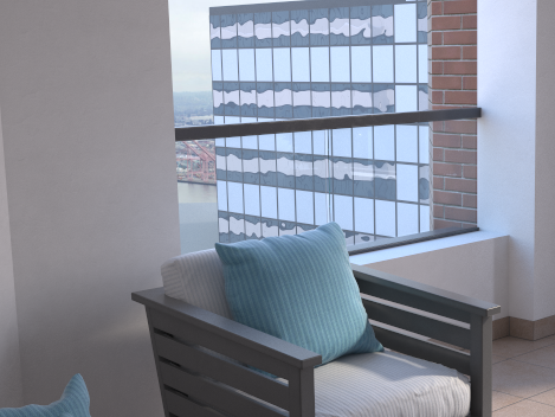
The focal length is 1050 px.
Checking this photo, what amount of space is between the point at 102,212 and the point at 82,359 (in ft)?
1.54

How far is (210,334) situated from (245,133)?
1302 millimetres

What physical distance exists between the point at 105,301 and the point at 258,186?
1.00 meters

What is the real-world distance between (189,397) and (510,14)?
2.54 meters

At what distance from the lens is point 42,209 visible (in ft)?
10.7

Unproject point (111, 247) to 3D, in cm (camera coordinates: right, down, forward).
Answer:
(-52, 12, 342)

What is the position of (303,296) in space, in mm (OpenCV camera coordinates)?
(80, 267, 3183)

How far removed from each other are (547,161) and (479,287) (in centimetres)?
67

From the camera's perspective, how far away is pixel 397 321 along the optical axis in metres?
3.48

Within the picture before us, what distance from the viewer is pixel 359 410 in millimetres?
2885

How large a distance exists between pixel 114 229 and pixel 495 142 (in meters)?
2.21

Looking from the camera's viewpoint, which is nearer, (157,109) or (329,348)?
(329,348)

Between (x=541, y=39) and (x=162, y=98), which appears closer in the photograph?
(x=162, y=98)

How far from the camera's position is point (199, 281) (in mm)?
3220

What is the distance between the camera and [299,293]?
3.18 meters

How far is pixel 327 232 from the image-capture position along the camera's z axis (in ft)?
11.1

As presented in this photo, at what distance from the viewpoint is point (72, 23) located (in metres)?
3.27

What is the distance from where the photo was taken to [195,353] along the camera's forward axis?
3067 mm

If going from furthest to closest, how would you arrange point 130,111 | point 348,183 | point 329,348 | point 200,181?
point 348,183 > point 200,181 > point 130,111 > point 329,348

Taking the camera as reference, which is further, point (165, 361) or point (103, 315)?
point (103, 315)

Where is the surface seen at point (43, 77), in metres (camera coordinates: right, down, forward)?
(-0.69, -0.39, 3.23)

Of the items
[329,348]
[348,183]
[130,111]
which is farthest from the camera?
[348,183]

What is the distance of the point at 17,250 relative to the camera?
323cm
